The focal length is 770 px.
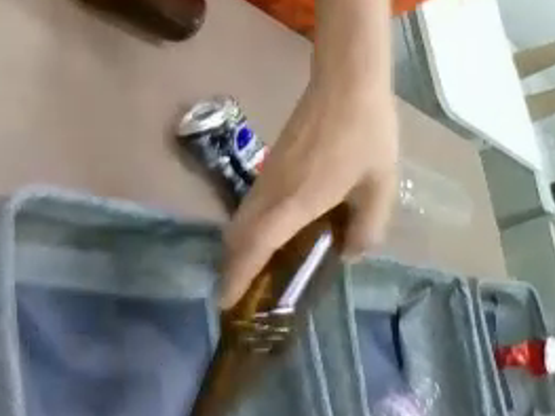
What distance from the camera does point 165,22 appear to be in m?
0.651

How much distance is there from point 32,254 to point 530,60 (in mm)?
2020

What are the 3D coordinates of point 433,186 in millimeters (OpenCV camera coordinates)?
(234, -33, 1138)

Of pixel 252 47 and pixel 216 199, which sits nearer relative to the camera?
pixel 216 199

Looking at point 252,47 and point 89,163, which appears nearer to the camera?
point 89,163

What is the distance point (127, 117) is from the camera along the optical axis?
62.8 centimetres

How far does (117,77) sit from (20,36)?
10.3 cm

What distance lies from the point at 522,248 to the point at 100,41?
1770 mm

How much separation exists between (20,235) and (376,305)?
0.467 meters

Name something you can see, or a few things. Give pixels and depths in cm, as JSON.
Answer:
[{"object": "crushed can", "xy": [214, 136], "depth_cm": 66.2}]

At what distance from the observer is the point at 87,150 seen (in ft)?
1.898

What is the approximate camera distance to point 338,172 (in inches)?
17.75

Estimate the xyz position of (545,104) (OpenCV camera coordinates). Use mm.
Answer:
(814, -325, 2238)

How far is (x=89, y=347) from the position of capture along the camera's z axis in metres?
0.510

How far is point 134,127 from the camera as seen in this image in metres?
0.630

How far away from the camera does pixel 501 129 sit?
1.585m

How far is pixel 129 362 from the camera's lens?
53.7 cm

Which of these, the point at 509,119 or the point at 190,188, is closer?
the point at 190,188
